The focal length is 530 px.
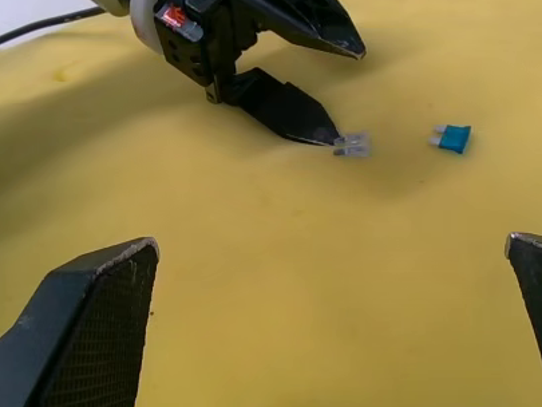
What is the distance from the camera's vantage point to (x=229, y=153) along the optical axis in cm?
27.8

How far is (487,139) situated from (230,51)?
14.0 centimetres

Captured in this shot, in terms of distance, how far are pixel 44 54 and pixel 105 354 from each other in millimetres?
349

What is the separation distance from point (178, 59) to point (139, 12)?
0.029m

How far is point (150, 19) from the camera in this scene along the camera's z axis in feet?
0.870

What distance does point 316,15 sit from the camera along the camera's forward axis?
23.6 centimetres

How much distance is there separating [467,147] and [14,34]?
13.07 inches

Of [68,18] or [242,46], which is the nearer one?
[242,46]

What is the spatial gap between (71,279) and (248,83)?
0.798ft

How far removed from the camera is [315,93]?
305 mm

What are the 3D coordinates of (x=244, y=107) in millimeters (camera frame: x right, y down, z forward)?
(-15, -54, 296)

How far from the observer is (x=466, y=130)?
264mm

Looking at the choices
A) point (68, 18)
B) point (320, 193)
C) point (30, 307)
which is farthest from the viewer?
point (68, 18)

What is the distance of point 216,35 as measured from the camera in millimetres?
260

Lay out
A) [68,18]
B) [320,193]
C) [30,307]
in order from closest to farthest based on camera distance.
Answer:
[30,307] → [320,193] → [68,18]

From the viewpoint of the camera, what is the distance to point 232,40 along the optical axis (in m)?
0.272

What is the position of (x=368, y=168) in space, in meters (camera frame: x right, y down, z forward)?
(0.048, -0.018, 0.258)

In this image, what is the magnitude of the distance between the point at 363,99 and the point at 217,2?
0.323ft

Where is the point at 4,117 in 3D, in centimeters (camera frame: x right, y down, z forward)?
(-16.3, -5.3, 32.6)

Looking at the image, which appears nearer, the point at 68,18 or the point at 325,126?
the point at 325,126

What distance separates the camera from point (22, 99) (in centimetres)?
33.7

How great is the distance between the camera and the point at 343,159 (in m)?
0.264
